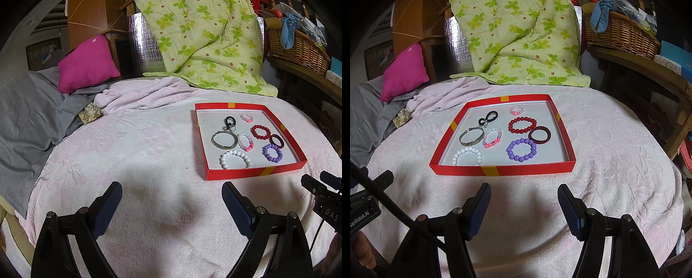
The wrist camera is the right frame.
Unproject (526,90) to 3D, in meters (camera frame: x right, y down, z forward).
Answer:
(0.015, -0.250, 0.510)

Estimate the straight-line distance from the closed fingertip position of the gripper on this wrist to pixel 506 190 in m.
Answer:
0.080

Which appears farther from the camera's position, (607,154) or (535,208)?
(607,154)

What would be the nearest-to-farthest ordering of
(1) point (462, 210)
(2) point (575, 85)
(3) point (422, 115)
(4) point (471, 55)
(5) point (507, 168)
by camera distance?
(1) point (462, 210) → (5) point (507, 168) → (3) point (422, 115) → (2) point (575, 85) → (4) point (471, 55)

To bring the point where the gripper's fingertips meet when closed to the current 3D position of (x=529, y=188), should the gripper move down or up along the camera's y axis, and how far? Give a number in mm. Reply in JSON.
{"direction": "down", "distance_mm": 22}

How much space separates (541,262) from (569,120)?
0.322m

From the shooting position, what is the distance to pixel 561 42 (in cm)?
61.4

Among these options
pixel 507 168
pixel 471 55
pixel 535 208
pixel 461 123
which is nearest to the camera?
pixel 535 208

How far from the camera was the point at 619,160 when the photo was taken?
0.763 feet

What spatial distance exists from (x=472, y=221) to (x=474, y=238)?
0.118 metres

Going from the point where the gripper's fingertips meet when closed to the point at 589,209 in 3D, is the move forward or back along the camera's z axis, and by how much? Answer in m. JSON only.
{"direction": "back", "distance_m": 0.055}

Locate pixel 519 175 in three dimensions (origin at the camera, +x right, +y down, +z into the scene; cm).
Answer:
(-0.7, 4.1, 21.7)

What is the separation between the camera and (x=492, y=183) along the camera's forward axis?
0.209 metres

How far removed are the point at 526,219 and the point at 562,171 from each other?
0.329 feet

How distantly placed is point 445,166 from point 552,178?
18.6 centimetres

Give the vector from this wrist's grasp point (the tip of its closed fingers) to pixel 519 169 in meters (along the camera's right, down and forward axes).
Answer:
(-0.007, -0.007, 0.075)

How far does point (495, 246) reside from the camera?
140 mm

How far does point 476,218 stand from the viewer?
75 mm

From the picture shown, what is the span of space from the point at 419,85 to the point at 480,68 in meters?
0.430

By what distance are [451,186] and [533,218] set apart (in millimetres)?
152

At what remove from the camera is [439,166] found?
0.663 feet

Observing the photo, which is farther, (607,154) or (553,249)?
(607,154)

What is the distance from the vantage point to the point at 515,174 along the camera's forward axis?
0.702 ft

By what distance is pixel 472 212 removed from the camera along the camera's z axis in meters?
0.073

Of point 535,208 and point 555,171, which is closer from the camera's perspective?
point 535,208

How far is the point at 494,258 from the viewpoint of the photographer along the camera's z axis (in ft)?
0.416

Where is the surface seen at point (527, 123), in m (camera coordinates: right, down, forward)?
(0.009, -0.064, 0.311)
